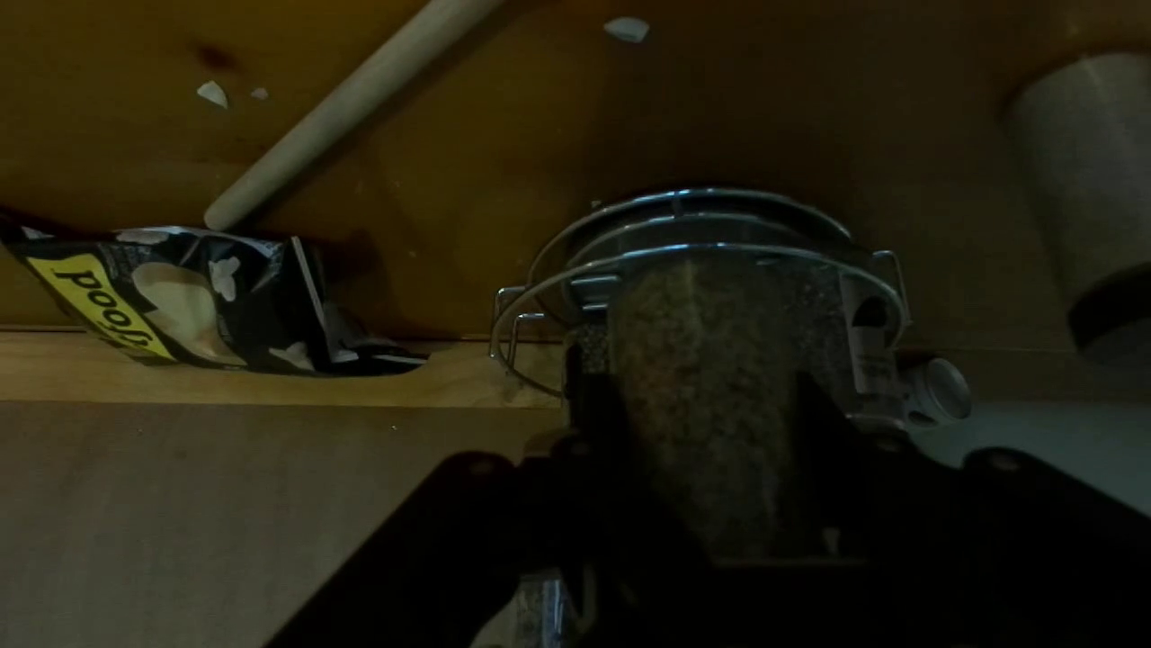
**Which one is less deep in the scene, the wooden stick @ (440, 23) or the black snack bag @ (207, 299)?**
Pretty sure it's the wooden stick.

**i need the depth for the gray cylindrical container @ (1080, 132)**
7.9 in, roughly.

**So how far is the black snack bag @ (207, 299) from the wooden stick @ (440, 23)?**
approx 6.3 in

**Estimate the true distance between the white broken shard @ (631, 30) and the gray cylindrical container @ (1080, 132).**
Close to 5.5 in.

